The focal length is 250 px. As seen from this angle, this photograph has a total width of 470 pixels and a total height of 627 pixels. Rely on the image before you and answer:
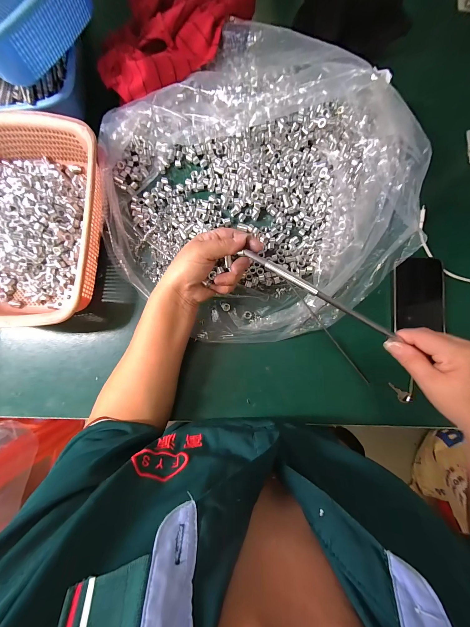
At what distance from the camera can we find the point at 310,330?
1.266 feet

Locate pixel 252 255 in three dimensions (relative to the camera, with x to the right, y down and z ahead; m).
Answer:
(0.022, -0.074, 0.317)

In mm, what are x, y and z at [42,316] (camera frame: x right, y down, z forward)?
(-246, 4, 318)

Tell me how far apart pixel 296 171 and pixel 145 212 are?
0.836 ft

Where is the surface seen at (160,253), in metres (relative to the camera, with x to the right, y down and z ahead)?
(-0.120, -0.096, 0.400)

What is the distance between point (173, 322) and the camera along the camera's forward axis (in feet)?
1.05

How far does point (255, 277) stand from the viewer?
39.3 centimetres

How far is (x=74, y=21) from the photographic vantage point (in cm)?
33.0

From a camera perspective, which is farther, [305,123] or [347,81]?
[305,123]

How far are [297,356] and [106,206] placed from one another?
377 millimetres

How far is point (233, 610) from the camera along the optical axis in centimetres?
12.9

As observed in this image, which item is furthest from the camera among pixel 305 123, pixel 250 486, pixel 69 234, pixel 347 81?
pixel 305 123

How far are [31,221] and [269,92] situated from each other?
1.349 feet

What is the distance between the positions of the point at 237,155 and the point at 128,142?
17.5 cm

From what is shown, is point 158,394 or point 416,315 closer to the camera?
point 158,394

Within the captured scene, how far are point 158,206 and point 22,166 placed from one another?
0.22m

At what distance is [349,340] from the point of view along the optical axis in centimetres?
38.8

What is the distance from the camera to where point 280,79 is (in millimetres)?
396

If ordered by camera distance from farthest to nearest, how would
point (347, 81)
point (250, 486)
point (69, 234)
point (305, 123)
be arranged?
point (305, 123)
point (69, 234)
point (347, 81)
point (250, 486)

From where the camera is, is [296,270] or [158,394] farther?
[296,270]

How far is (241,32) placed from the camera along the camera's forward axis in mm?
357

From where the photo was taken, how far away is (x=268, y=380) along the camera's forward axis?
387 millimetres

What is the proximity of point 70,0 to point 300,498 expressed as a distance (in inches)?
24.01
